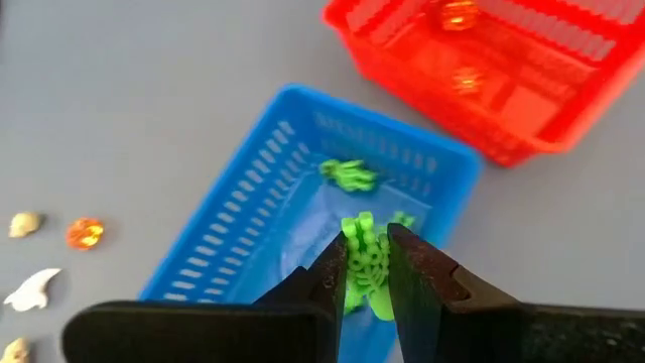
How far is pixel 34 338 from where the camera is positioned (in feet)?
0.75

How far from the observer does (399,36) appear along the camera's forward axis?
246mm

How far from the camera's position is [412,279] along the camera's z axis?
72mm

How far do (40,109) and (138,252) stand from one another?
0.21 m

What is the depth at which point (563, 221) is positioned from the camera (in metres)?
0.18

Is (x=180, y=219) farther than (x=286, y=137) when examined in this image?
Yes

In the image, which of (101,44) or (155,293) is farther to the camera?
(101,44)

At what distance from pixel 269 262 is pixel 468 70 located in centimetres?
18.4

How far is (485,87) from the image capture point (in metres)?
0.22

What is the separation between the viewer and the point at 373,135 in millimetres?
174

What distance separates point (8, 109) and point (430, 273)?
0.44 m

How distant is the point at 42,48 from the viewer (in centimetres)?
35.4

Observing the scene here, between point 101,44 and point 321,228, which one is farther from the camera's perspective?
point 101,44

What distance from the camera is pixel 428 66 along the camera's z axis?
23.2 cm

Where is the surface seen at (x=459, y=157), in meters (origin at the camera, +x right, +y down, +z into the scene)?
(0.061, -0.013, 0.149)

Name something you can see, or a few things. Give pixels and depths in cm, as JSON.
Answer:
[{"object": "bright green trinket", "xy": [361, 264], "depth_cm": 9.6}, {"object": "blue tray", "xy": [242, 237], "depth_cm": 19.7}]

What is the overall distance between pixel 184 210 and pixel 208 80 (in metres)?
0.12

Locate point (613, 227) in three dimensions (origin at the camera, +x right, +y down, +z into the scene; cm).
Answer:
(15.3, 2.2, 17.2)
